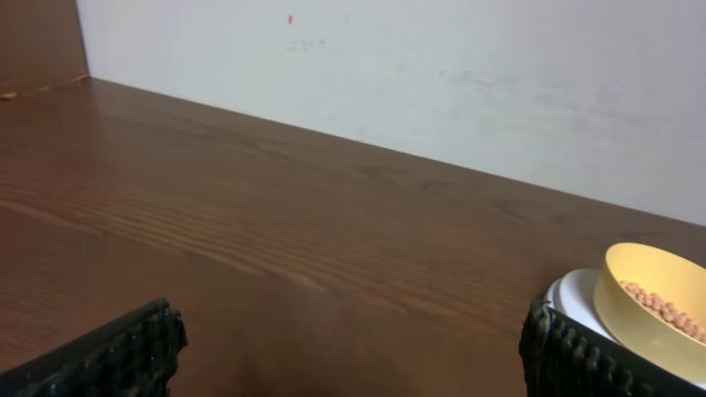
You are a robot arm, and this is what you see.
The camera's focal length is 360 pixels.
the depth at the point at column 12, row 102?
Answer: 49.1 cm
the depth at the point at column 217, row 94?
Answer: 61.0 cm
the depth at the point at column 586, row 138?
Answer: 56.6 cm
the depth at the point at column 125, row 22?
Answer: 57.1 cm
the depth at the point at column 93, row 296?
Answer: 26.8 cm
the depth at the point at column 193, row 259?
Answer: 31.9 cm
